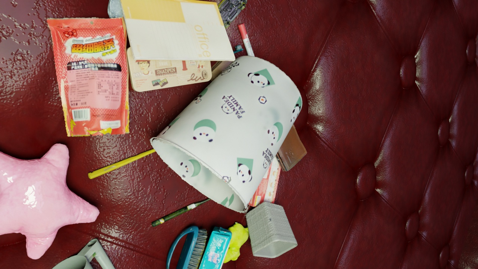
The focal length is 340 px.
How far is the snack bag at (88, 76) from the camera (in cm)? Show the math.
Edge pixels: (85, 18), (93, 135)
True size: about 20.7 cm
Size in pixels = sqrt((93 - 85)^2 + (135 - 18)^2) = 117 px
Depth = focal length * true size / size in pixels = 340 * 20.7 / 117 = 60.2 cm
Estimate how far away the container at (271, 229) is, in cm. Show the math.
Edge pixels: (258, 204), (279, 256)
True size: about 14.3 cm
Size in pixels = sqrt((279 - 258)^2 + (256 - 204)^2) = 56 px
Depth = focal length * true size / size in pixels = 340 * 14.3 / 56 = 86.8 cm
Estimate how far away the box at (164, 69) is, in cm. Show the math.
Edge pixels: (128, 64), (211, 79)
True size: about 17.0 cm
Size in pixels = sqrt((211 - 128)^2 + (79 - 64)^2) = 84 px
Depth = focal length * true size / size in pixels = 340 * 17.0 / 84 = 68.8 cm
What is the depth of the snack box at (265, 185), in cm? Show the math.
Edge pixels: (277, 159), (252, 206)
True size: about 14.5 cm
Size in pixels = sqrt((277 - 252)^2 + (206 - 159)^2) = 53 px
Depth = focal length * true size / size in pixels = 340 * 14.5 / 53 = 93.0 cm
